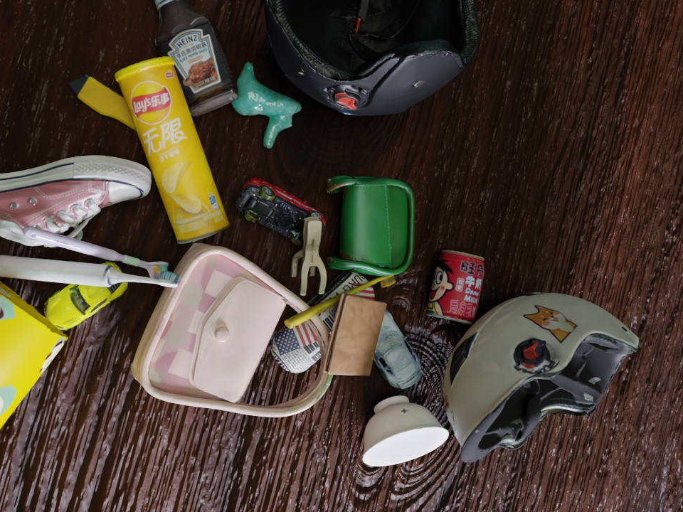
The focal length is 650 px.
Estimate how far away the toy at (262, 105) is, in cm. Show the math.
Edges: (237, 80), (291, 126)
Actual size ~ 9.2 cm
Size in pixels = sqrt((291 - 237)**2 + (126 - 80)**2) = 71 px
Depth = focal length * actual size / size in pixels = 650 * 9.2 / 71 = 84.2 cm
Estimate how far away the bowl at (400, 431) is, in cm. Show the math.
Edges: (363, 434), (449, 434)
Actual size ~ 11.5 cm
Size in pixels = 449 - 363 = 86 px
Depth = focal length * actual size / size in pixels = 650 * 11.5 / 86 = 86.9 cm
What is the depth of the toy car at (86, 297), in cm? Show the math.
Edges: (47, 318), (121, 270)
Actual size ~ 10.7 cm
Size in pixels = sqrt((121 - 47)**2 + (318 - 270)**2) = 88 px
Depth = focal length * actual size / size in pixels = 650 * 10.7 / 88 = 79.0 cm
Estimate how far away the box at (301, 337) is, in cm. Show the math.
Edges: (277, 363), (366, 279)
Actual size ~ 16.2 cm
Size in pixels = sqrt((366 - 277)**2 + (363 - 279)**2) = 122 px
Depth = focal length * actual size / size in pixels = 650 * 16.2 / 122 = 86.3 cm
